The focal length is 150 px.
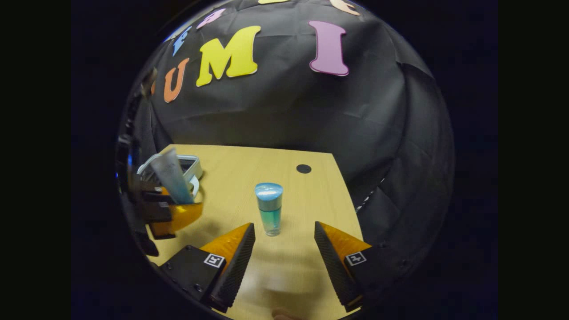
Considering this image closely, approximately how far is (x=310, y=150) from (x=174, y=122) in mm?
781

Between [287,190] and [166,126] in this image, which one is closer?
[287,190]

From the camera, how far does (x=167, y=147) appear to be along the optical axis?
0.72 metres

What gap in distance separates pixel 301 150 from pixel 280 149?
0.11m

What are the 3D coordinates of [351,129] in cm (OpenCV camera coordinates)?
(33.1, -23.9, 60.7)

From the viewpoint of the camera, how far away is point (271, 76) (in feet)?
1.56

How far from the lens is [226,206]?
0.39 metres

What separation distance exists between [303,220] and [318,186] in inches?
5.93

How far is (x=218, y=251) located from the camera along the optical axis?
0.08m

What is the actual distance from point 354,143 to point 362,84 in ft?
1.11

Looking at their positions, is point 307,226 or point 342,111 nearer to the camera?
point 307,226

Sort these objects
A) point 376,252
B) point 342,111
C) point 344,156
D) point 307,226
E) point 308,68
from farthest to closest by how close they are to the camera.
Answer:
point 344,156 > point 342,111 > point 308,68 > point 307,226 > point 376,252

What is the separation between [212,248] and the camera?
87 mm

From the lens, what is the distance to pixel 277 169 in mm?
532

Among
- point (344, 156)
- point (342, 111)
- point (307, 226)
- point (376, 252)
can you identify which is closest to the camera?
point (376, 252)

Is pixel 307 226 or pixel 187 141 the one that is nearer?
pixel 307 226

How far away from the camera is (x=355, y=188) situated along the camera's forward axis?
34.10 inches

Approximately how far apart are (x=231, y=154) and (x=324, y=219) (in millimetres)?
494

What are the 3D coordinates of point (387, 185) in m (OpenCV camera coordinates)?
(0.686, 0.086, 0.765)

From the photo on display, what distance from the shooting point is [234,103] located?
1.902 feet

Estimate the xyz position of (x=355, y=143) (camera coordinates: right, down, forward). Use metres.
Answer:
(0.371, -0.173, 0.654)

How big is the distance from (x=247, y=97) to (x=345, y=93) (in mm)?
425

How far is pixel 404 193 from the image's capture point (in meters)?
0.63
